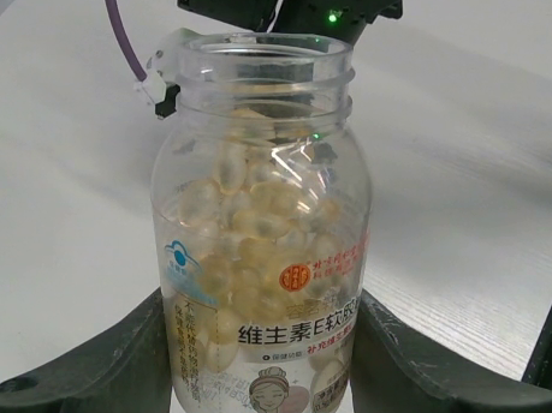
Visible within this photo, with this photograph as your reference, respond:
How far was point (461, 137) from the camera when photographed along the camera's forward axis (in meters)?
0.485

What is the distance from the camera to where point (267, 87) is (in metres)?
0.081

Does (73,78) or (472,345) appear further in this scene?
(73,78)

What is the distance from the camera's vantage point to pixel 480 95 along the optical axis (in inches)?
19.92

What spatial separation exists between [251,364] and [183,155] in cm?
4.7

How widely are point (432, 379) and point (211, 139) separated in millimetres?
57

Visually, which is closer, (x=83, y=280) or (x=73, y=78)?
(x=83, y=280)

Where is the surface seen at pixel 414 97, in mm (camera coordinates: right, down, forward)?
(146, -115, 509)

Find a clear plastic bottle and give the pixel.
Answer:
(261,225)

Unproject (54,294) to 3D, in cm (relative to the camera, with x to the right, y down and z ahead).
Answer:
(-21.3, 8.5, 44.2)

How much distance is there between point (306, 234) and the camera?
9.0 centimetres

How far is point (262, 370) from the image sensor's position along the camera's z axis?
10.2cm

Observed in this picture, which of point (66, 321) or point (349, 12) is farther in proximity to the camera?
point (66, 321)

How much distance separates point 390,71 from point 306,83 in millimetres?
475

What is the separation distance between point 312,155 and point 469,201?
1.340 ft

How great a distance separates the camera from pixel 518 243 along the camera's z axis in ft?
1.430

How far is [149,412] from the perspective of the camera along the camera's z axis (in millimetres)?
101

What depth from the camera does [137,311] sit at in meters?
0.118
